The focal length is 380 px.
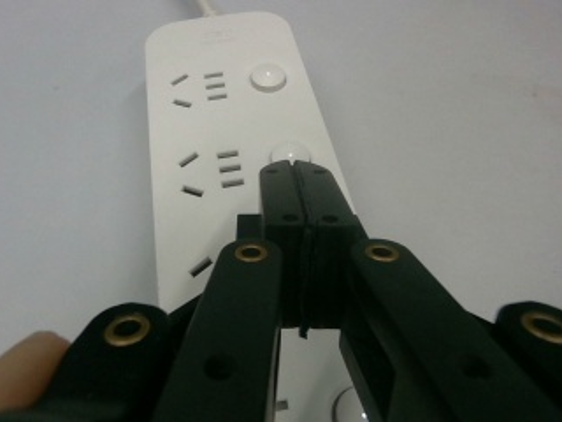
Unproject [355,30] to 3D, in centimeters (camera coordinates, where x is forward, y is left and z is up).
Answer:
(22.5, -4.4, 10.6)

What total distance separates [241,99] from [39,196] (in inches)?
3.99

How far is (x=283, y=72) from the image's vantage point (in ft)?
0.527

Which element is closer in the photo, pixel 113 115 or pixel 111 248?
pixel 111 248

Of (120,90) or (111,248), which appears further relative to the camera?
(120,90)

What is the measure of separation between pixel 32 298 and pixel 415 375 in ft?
0.482

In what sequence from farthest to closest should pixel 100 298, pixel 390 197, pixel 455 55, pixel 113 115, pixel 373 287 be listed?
pixel 455 55 > pixel 113 115 > pixel 390 197 > pixel 100 298 > pixel 373 287

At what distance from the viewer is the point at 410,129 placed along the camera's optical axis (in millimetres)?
189

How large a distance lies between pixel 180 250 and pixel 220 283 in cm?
5.9

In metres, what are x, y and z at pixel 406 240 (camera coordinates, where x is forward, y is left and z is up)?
(0.160, -0.052, -0.012)

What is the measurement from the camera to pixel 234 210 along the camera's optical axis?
0.428ft

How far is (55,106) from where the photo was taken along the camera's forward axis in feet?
0.635

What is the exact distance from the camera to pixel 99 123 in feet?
0.616

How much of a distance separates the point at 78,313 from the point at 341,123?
0.470 ft

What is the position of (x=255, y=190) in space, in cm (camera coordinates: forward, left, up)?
(13.5, 0.9, 0.7)

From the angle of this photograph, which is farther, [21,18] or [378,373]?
[21,18]

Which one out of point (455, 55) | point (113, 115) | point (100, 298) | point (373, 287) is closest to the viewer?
point (373, 287)

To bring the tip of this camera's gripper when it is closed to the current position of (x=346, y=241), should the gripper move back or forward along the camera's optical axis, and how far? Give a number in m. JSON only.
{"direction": "back", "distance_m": 0.028}

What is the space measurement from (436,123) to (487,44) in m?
0.072

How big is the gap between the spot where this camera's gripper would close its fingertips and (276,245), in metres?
0.034

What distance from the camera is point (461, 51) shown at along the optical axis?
217 millimetres

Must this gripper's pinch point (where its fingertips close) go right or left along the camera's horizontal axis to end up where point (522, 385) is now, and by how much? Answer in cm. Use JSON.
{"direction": "right", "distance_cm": 2.6}

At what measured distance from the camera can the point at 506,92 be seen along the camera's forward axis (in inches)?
7.95

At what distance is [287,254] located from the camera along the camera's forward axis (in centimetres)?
8.4

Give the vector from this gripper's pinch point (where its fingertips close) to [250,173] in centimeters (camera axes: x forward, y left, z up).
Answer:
(2.6, 1.6, 1.6)

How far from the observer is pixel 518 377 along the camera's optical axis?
2.02 inches

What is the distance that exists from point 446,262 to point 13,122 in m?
0.216
